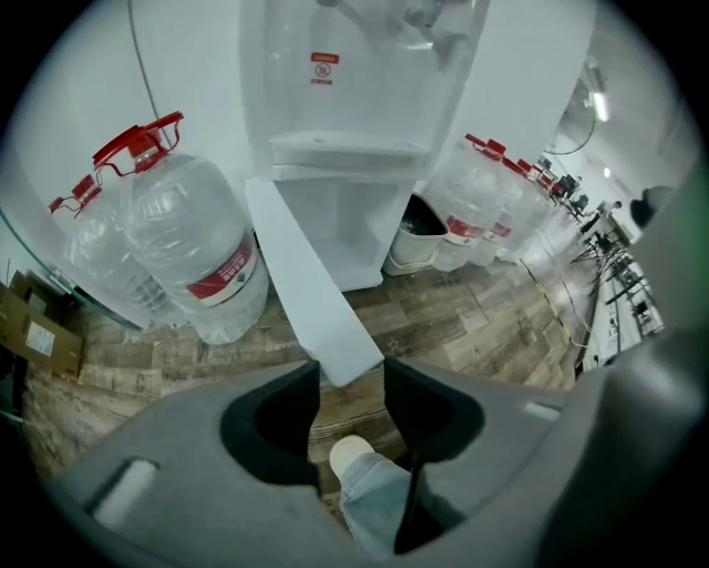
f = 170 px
### I need the actual distance from the surface at (319, 162) to the surface at (260, 295), not the on-screen one. Use inches. Roughly is fine. Format: JSON
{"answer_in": 16}

### I need the actual distance from the surface at (312, 186) to the surface at (412, 288), not the on-screen one. Use inches. Roughly is fine. Format: JSON
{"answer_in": 19}

### I need the actual distance from the surface at (485, 204) to the surface at (281, 325), not the on-screen one. Use inches. Roughly is fine. Format: JSON
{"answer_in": 28}

### Find which of the surface at (412, 288) and the surface at (485, 204) lies farther from the camera. Format: JSON
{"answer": "surface at (412, 288)"}

### Estimate how far from the lens the surface at (312, 186) is. Use inches. Roughly is fine. Format: JSON
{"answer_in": 16}

